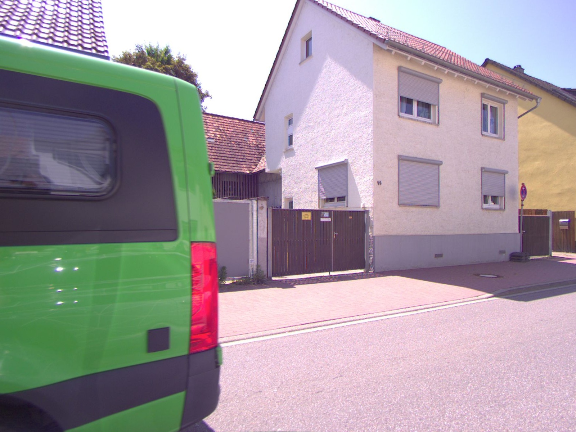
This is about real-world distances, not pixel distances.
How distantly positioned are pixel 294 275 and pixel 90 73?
26.2ft

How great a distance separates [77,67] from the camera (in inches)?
67.3

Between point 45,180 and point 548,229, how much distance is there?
75.1 ft

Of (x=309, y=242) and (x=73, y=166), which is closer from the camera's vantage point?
(x=73, y=166)

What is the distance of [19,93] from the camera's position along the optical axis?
5.02ft

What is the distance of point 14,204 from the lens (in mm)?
1514

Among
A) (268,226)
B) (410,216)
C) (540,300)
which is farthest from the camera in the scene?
(410,216)

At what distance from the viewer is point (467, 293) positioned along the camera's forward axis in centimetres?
790

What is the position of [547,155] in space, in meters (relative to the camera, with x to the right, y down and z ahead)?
(13.78, -3.08, 19.18)

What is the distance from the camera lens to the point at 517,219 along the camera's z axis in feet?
47.8

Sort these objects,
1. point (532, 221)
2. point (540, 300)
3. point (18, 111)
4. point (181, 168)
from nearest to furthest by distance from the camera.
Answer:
point (18, 111) → point (181, 168) → point (540, 300) → point (532, 221)

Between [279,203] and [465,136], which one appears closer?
[279,203]

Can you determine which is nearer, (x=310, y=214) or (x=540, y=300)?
(x=540, y=300)

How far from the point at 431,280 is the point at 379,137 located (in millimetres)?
4395

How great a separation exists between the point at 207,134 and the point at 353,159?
9754mm

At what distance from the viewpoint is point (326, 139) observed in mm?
12641

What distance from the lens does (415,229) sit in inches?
462

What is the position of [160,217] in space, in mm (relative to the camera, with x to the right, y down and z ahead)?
(-669, 9, 1833)

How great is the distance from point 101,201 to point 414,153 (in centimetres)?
1148

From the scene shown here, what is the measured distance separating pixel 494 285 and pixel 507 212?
7679 mm

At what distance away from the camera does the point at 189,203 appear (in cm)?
191

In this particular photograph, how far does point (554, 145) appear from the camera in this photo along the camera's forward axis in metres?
18.9

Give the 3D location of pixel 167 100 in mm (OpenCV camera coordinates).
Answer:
(-648, -596, 1903)
